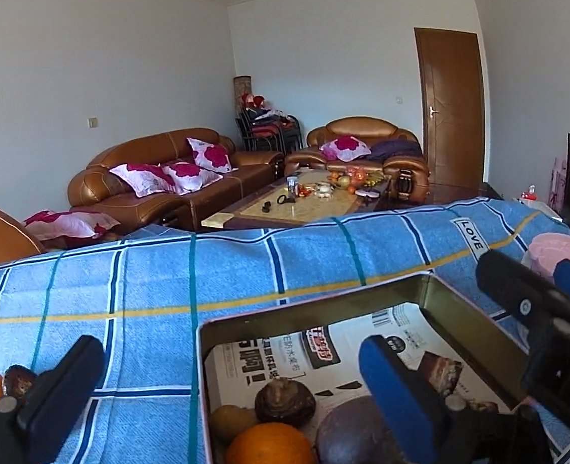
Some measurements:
The dull purple fruit near x=357, y=439 or the brown ridged fruit near x=284, y=402: which one is nearer the camera? dull purple fruit
Check the photo: how much farther is point x=133, y=129 than the pink tin near x=316, y=303, in centimetres? Number only. 234
Point x=242, y=416 further away than point x=28, y=41? Reply YES or NO. NO
Which one's further back, point x=83, y=265 or point x=74, y=171? point x=74, y=171
